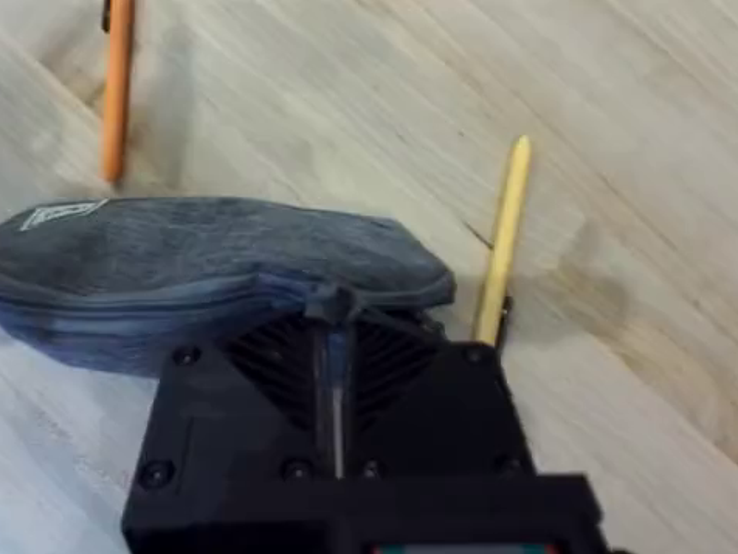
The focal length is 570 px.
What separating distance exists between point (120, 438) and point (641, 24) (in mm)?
354

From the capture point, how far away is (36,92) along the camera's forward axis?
301 millimetres

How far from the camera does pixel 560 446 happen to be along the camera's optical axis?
0.300m

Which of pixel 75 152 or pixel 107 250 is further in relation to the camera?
pixel 75 152

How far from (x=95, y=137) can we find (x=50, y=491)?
0.193m

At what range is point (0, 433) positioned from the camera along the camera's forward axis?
29.4 centimetres

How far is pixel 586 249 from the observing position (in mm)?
304

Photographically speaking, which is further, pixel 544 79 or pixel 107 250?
pixel 544 79

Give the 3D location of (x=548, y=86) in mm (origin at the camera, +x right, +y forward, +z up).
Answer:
(94, 307, 101)

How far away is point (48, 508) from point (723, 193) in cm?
39.2

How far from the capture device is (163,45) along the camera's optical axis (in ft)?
0.995

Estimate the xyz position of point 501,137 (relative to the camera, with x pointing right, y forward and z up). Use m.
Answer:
(0.070, 0.305, 0.074)

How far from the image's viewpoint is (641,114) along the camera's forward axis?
1.008ft

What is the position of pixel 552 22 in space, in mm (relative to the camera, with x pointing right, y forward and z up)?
(97, 308, 136)

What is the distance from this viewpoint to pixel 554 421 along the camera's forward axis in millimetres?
300

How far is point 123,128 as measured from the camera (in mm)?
298

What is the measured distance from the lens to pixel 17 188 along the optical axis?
299mm

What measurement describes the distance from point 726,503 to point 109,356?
307 millimetres

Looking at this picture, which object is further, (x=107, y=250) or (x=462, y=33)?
(x=462, y=33)

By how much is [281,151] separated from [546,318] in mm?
165

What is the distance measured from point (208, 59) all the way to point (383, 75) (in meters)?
0.096
